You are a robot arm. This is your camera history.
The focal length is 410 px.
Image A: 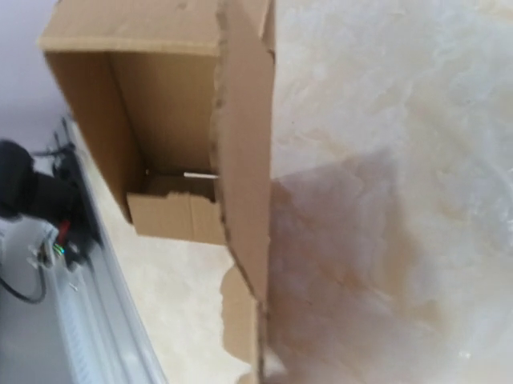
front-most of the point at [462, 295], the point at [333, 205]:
point at [462, 295]
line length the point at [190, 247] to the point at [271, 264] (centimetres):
9.3
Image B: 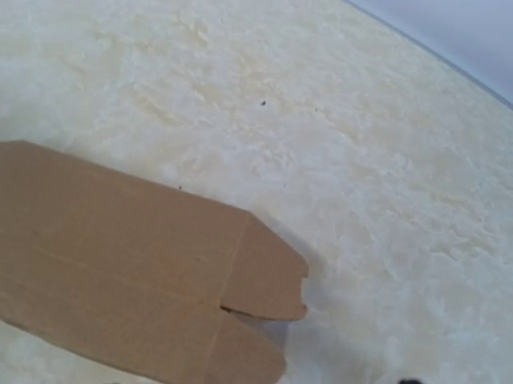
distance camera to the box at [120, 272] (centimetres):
19.7
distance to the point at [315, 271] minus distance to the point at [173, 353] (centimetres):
14.8
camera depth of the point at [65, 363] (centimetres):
24.7
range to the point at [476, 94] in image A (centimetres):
22.5
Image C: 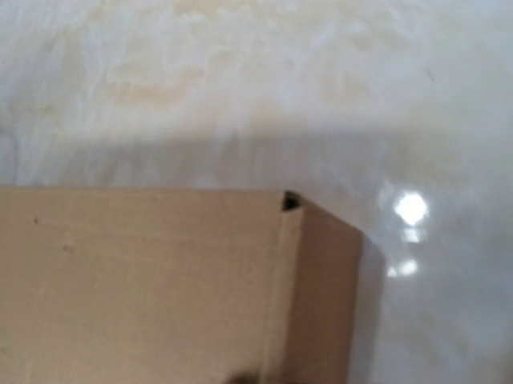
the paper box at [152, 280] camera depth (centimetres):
11.3
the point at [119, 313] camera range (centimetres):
11.8
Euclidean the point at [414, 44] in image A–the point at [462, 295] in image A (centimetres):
17.0
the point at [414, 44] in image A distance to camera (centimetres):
26.3
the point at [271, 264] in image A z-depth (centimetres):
28.9
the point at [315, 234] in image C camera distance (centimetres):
10.1
